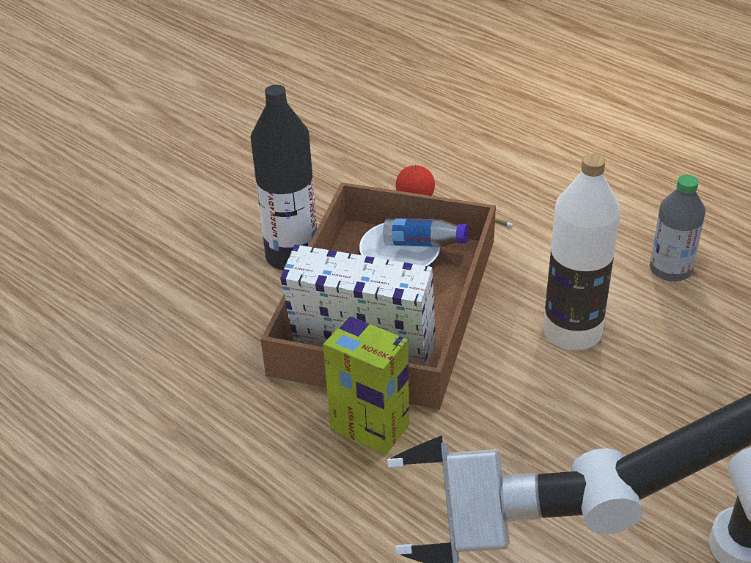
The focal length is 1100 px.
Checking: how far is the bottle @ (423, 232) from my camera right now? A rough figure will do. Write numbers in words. Six feet.
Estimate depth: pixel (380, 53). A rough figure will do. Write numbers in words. Seven feet.
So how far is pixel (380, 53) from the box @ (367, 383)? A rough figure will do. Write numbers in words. Three feet.
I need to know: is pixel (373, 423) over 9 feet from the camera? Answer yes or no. No.
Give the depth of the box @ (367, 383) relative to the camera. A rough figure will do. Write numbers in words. Five feet.
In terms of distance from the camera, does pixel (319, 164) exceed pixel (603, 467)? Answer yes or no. Yes.
